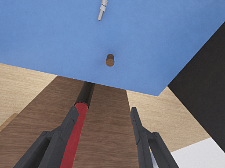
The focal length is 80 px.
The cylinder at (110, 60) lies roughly 0.197 metres from the fingertips.
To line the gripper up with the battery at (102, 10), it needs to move 0.019 metres to the left.
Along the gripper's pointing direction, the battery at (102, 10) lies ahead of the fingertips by 0.233 metres.
